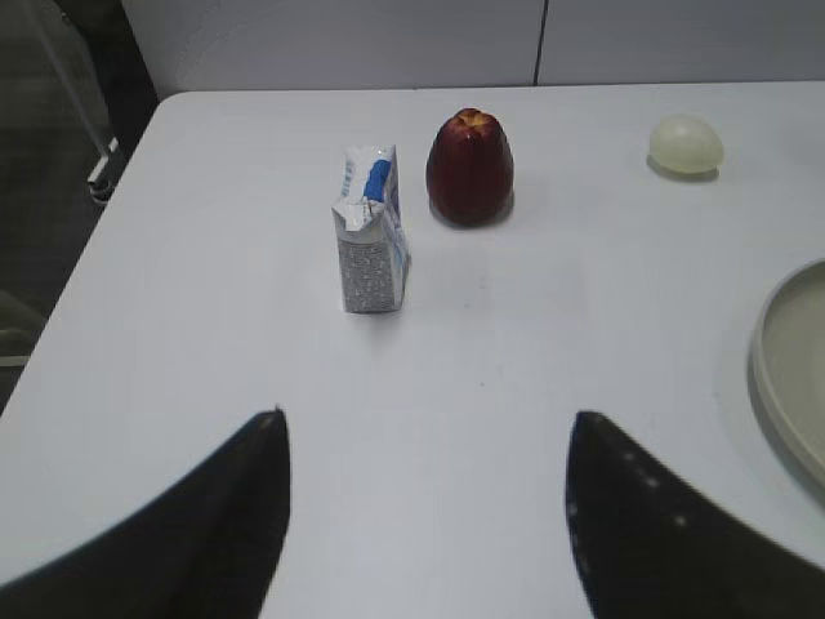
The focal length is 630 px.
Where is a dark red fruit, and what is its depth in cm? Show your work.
Pixel: (471, 165)
Edges: (469, 108), (469, 227)
Apparent span = 227 - 108 = 119 px
True span ≈ 8.4 cm
Distance = focal length * true span / apparent span = 630 * 8.4 / 119 = 44.5 cm
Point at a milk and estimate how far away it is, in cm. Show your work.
Pixel: (373, 232)
Edges: (360, 150), (379, 312)
Apparent span = sqrt((379 - 360)^2 + (312 - 150)^2) = 163 px
True span ≈ 10.4 cm
Distance = focal length * true span / apparent span = 630 * 10.4 / 163 = 40.2 cm
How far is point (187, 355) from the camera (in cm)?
39.6
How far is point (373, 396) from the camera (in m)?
0.374
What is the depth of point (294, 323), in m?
0.409
